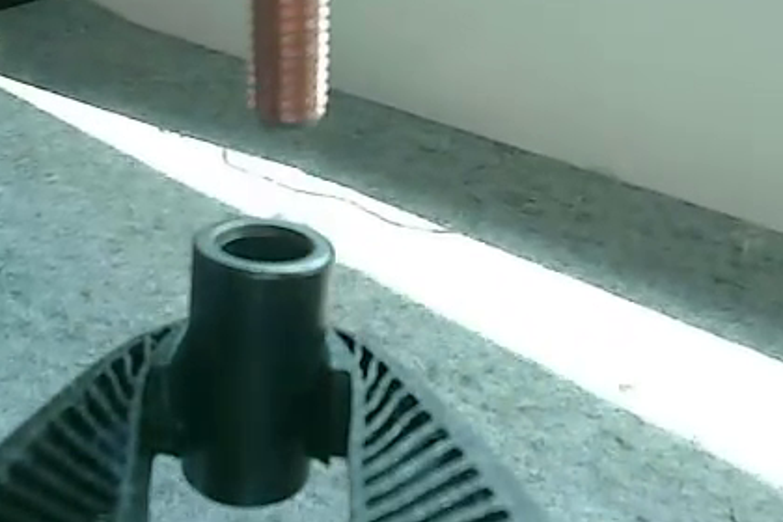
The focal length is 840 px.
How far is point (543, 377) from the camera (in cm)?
33.7
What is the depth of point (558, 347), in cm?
35.3
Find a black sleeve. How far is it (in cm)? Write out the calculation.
Pixel: (260, 343)
Edge pixels: (254, 219), (254, 506)
Span in the image = 506 - 219 = 287 px
True span ≈ 3.9 cm
Depth = focal length × true span / span in the image = 840 × 3.9 / 287 = 11.4 cm
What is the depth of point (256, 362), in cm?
10.9
